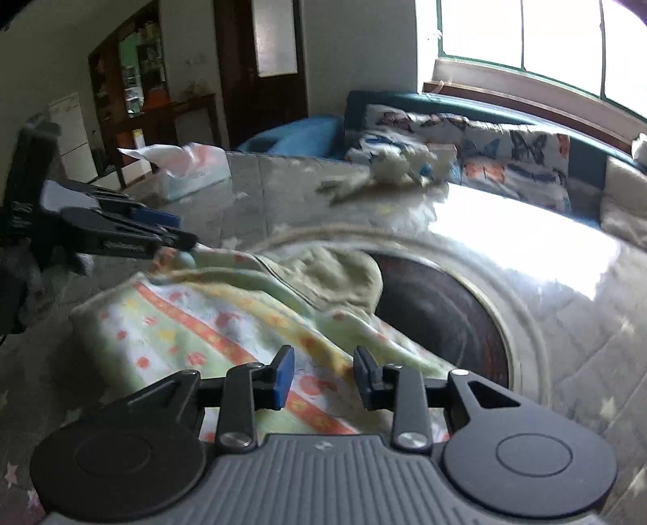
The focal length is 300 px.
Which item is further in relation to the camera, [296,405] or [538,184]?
[538,184]

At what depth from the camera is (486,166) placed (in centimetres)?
121.1

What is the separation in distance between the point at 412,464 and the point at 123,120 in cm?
284.4

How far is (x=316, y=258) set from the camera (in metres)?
0.25

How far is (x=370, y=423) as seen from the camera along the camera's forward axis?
0.14 meters

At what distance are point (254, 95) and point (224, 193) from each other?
2.37 meters

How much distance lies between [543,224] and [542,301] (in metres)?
0.18

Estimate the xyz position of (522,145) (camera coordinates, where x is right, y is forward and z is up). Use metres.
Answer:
(0.987, 1.137, 0.664)

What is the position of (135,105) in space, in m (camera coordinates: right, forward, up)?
(-2.636, 3.070, 2.454)

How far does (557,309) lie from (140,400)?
0.30m

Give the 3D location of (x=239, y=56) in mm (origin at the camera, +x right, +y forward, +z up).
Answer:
(-728, 2023, 1957)

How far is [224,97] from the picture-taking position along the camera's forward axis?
6.998 ft

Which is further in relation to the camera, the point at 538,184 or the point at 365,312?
the point at 538,184

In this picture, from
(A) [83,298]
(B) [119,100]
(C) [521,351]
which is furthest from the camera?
(B) [119,100]

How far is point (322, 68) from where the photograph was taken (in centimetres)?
163.5

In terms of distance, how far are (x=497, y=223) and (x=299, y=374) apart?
0.32 metres

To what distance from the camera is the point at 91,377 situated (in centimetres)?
18.1

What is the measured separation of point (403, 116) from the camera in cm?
141.7

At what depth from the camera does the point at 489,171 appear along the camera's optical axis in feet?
3.91

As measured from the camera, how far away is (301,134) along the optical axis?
1.35 m

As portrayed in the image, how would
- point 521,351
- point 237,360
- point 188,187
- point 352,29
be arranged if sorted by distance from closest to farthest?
1. point 237,360
2. point 521,351
3. point 188,187
4. point 352,29

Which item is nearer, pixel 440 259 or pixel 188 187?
pixel 440 259

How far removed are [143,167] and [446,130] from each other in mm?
3496
